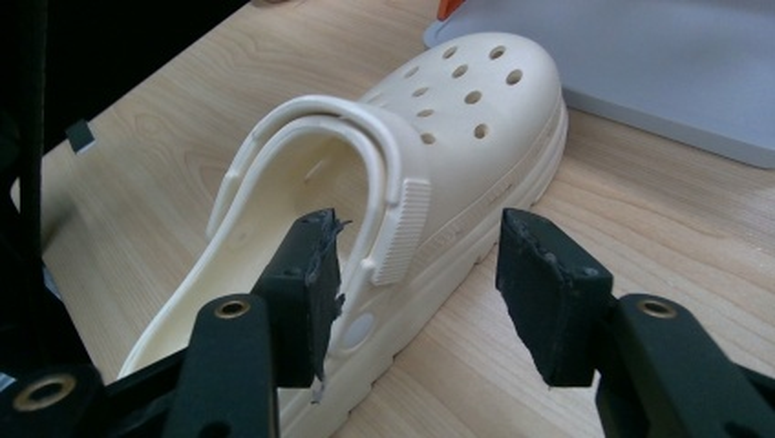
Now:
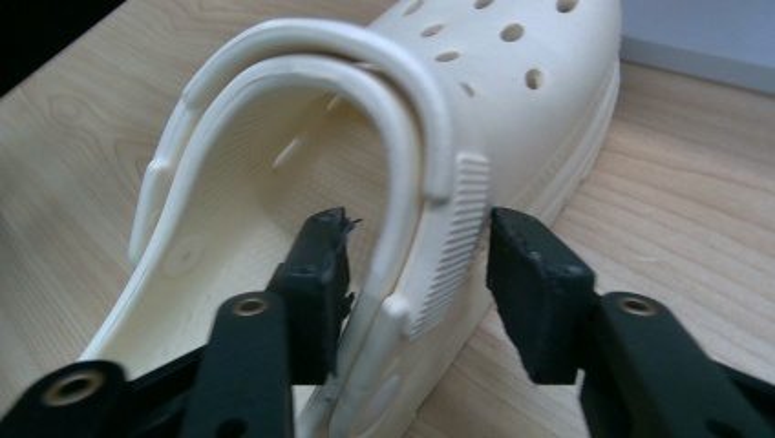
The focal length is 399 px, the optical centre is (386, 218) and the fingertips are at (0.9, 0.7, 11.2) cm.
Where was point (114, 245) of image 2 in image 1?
[181, 231]
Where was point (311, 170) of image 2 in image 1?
[332, 183]
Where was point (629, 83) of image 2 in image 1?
[585, 129]
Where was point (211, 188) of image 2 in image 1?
[263, 192]
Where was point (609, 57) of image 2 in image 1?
[544, 116]
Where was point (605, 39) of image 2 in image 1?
[539, 104]
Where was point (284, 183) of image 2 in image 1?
[312, 191]
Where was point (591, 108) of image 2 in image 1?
[531, 151]
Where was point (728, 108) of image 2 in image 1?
[654, 154]
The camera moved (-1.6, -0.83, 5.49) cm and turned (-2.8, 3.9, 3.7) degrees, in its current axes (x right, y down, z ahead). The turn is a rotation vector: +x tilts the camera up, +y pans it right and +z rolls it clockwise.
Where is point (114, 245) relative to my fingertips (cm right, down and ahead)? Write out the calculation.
Same point in image 1: (181, 231)
Lens distortion: small
Corrected for the turn = (181, 231) rotated by (2.8, -3.9, -3.7) degrees = (146, 226)
Parallax in x = 146 − 114 = 32 px
Pixels from centre = 146 − 386 = -240 px
Depth = (focal length × move right − pixels from centre × move ahead) ÷ parallax = (399 × (-1.6) − (-240) × 5.49) ÷ 32 = (-638.4 − (-1317.6)) ÷ 32 = 679.2 ÷ 32 = 21.2 cm
Right of the camera ≈ -14.6 cm
Down from the camera ≈ 1.5 cm
From the fingertips = (right, down, depth) − fingertips = (-14.6, 1.5, 21.2) − (0.9, 0.7, 11.2) = (-15.5, 0.8, 10.0) cm
Is that point where the fingertips would close? no
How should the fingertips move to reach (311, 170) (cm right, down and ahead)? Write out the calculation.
Same point in image 1: (332, 183)
Lens distortion: small, but the parallax is too slight for a reliable depth
Estimated depth ≈ 15.4 cm
Right of the camera = (x − centre x) × depth ÷ focal length = (311 − 386) × 15.4 ÷ 399 = -2.9 cm
Down from the camera = (y − centre y) × depth ÷ focal length = (170 − 218) × 15.4 ÷ 399 = -1.9 cm
From the fingertips = (right, down, depth) − fingertips = (-2.9, -1.9, 15.4) − (0.9, 0.7, 11.2) = (-3.8, -2.6, 4.2) cm
Is that point where the fingertips would close? no
